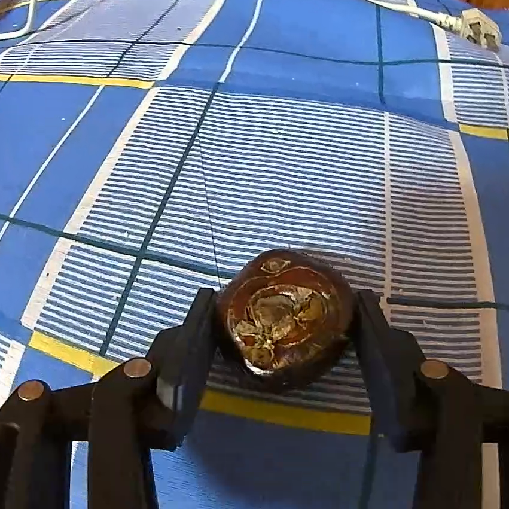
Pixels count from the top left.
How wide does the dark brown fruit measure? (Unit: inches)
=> Approx. 1.5 in
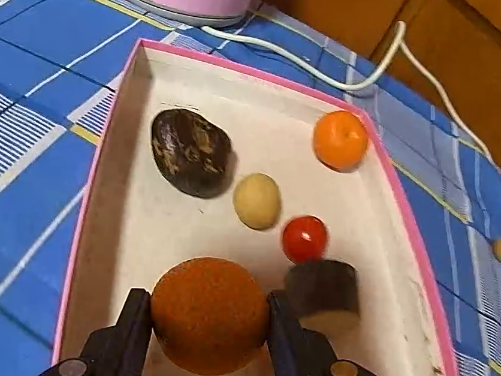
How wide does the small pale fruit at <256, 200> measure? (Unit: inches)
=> Approx. 1.0 in
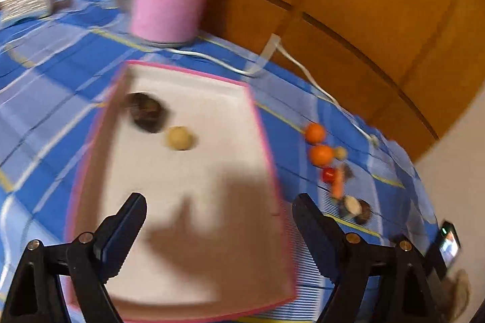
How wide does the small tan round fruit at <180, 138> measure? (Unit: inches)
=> Approx. 1.2 in
